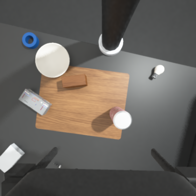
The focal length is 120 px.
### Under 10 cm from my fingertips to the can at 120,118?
no

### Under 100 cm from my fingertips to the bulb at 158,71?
yes

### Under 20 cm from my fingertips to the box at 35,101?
no

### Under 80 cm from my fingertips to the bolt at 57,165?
yes

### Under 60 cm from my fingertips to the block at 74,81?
yes

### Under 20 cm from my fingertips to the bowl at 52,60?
no

